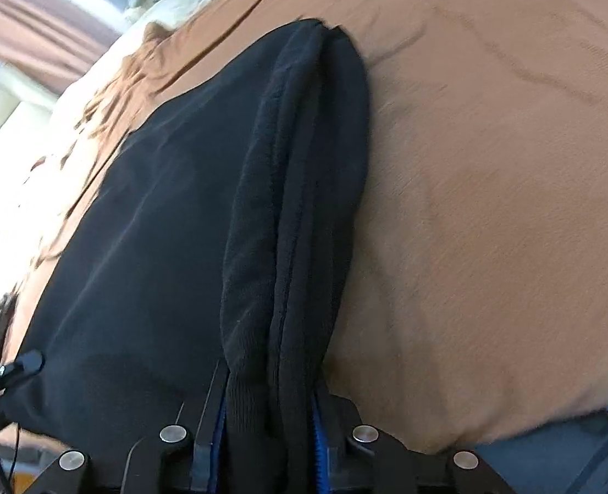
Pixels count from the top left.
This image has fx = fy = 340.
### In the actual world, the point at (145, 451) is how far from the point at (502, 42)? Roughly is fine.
Straight line: 248 millimeters.

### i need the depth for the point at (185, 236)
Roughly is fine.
Roughly 159 millimeters.

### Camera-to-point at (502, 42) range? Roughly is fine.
Looks like 153 millimeters.

